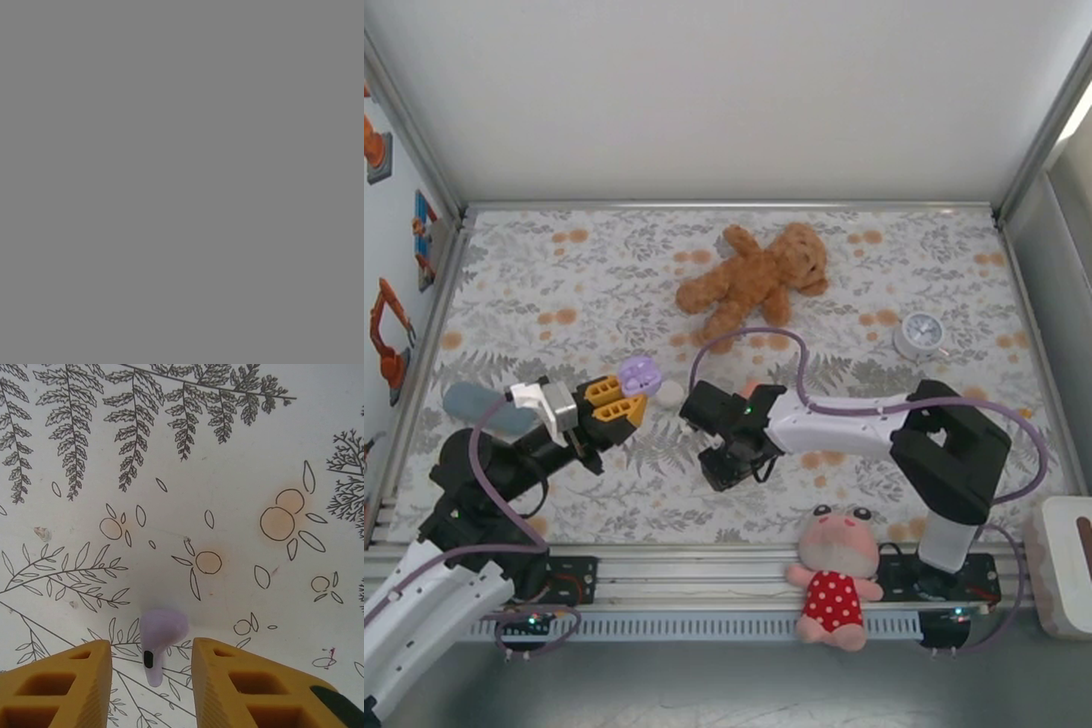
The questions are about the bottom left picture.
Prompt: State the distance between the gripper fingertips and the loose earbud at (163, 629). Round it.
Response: ~1 cm

